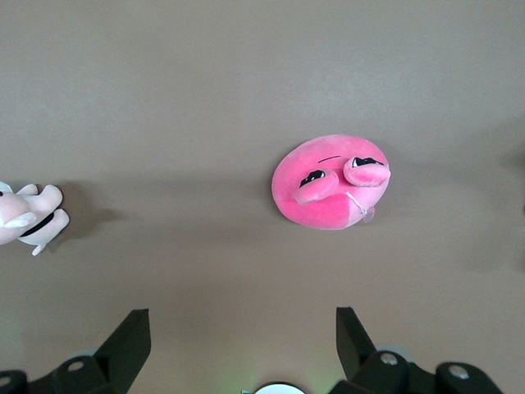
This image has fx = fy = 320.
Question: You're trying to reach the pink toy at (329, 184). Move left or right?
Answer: To grasp the pink toy at (329, 184), the jaws have to slide right.

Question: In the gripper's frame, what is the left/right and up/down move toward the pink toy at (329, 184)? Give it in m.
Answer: In the gripper frame, pointing the fingers straight at the pink toy at (329, 184) calls for a shift of 0.096 m to the right and 0.049 m up.

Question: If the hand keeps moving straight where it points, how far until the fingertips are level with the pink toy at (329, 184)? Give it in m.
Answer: The forward distance from the fingertips along the gripper's pointing direction to the pink toy at (329, 184) is 0.250 m.

